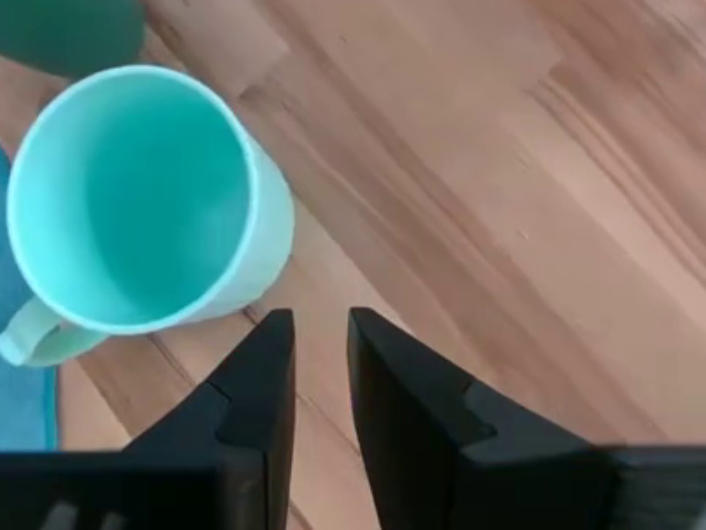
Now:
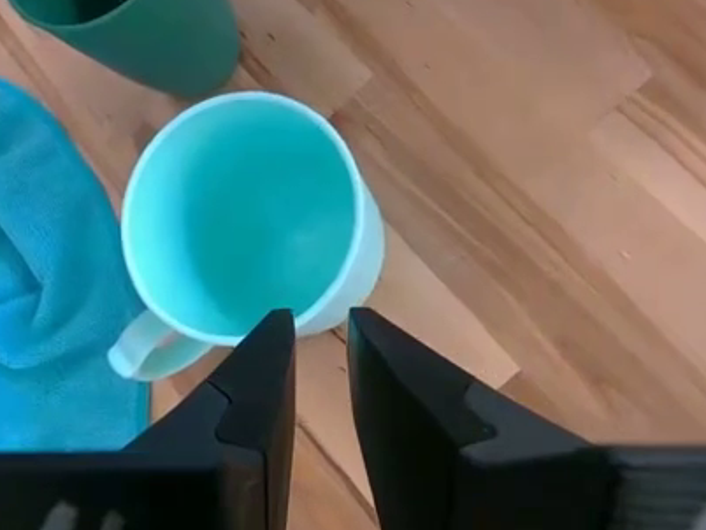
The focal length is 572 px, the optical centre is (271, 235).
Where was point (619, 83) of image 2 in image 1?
[530, 65]
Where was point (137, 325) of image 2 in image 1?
[27, 310]
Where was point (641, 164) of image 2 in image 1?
[547, 147]
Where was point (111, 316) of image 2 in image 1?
[13, 296]
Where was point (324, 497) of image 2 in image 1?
hidden
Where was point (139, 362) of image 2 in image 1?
[30, 349]
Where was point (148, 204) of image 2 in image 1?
[37, 182]
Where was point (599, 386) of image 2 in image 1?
[498, 366]
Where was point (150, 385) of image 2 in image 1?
[57, 369]
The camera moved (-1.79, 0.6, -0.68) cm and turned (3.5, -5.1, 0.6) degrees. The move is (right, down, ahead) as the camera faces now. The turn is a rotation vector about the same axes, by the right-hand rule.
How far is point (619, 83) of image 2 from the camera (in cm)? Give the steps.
Same point in image 1: (530, 65)
Lens distortion: small
With the camera's turn undone = (530, 65) rotated by (-3.5, 5.1, -0.6) degrees = (587, 93)
Shift in x = 587 − 619 = -32 px
Pixels from centre = 587 − 271 = 316 px
Depth = (focal length × move right − pixels from centre × move ahead) / shift = (572 × (-1.79) − 316 × (-0.68)) / (-32) = (-1023.88 − (-214.88)) / (-32) = -809 / (-32) = 25.3 cm
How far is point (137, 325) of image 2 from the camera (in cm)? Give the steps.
Same point in image 1: (27, 310)
Lens distortion: small
With the camera's turn undone = (27, 310) rotated by (-3.5, 5.1, -0.6) degrees = (84, 345)
Shift in x = 84 − 137 = -53 px
Pixels from centre = 84 − 271 = -187 px
Depth = (focal length × move right − pixels from centre × move ahead) / shift = (572 × (-1.79) − (-187) × (-0.68)) / (-53) = (-1023.88 − 127.16) / (-53) = -1151.04 / (-53) = 21.7 cm
